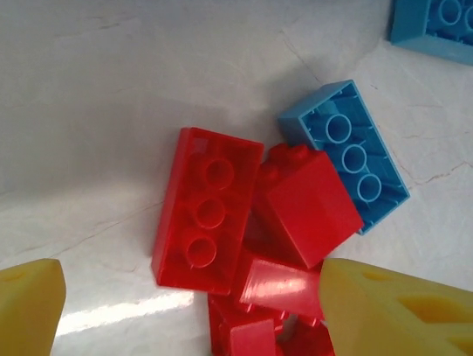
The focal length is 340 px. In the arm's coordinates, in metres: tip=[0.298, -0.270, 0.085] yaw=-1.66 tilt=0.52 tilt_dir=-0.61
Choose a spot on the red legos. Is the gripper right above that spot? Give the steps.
Red legos: pixel (207, 207)
Going straight down, the gripper lands at: (159, 234)
Offset right in the picture ≈ 0.019 m
Offset up in the picture ≈ 0.011 m
Picture right, in the arm's axes = (cos(yaw), sin(yaw)) = (cos(-1.66), sin(-1.66)) = (-0.089, -0.996)
Picture up, in the arm's axes = (-sin(yaw), cos(yaw)) = (0.996, -0.089)
Move = offset right × picture right + offset up × picture up = 0.019 × (-0.089, -0.996) + 0.011 × (0.996, -0.089) = (0.009, -0.020) m
Target = tip + move = (0.298, -0.270) + (0.009, -0.020) = (0.307, -0.290) m
Distance to move = √(0.009² + (-0.020)²) = 0.022 m
Lined up (within 0.02 m)? 0.022 ≥ 0.02, so no
